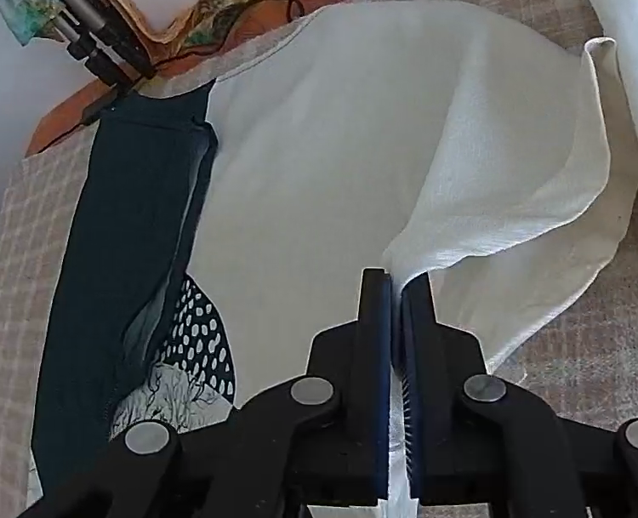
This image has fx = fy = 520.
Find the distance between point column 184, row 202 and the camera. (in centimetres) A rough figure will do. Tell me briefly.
It's about 34 centimeters away.
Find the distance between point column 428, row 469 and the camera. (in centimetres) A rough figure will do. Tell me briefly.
It's about 7 centimeters away.
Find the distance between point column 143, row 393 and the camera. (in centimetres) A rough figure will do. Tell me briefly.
It's about 30 centimeters away.
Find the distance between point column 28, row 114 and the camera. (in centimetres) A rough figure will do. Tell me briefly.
It's about 65 centimeters away.
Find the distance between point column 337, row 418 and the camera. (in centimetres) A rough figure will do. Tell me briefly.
It's about 8 centimeters away.
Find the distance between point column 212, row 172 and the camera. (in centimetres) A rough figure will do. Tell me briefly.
It's about 34 centimeters away.
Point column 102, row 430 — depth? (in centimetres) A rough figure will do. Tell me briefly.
About 31 centimeters from the camera.
